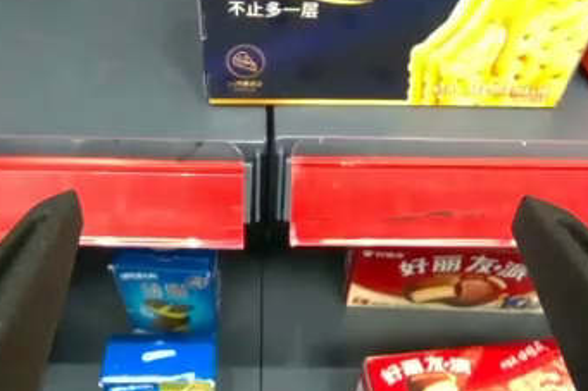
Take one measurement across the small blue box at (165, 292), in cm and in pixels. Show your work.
Physical size: about 9.9 cm
Edge pixels: (119, 292), (218, 292)
Size in pixels = 218 - 119 = 99 px
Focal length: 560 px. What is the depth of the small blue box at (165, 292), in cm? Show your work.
Depth = focal length * physical size / size in pixels = 560 * 9.9 / 99 = 56.0 cm
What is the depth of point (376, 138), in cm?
24.4
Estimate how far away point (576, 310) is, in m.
0.100
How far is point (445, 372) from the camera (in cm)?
48.5
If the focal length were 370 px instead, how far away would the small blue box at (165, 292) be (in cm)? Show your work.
Depth = focal length * physical size / size in pixels = 370 * 9.9 / 99 = 37.0 cm
